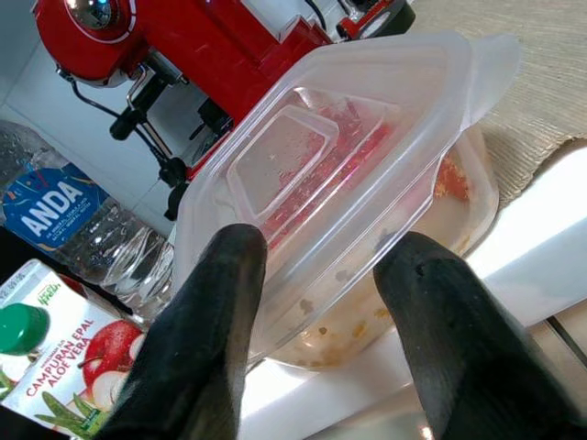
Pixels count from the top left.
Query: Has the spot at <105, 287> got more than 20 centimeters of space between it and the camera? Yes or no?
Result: Yes
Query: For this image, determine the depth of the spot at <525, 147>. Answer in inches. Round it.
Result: 5 inches from the camera.
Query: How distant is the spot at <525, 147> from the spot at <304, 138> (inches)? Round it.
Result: About 4 inches apart.
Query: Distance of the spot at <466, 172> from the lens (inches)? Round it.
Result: Maybe 5 inches.
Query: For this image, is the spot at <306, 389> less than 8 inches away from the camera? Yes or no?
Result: Yes
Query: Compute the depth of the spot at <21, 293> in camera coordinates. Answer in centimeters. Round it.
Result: Looks like 22 centimeters.
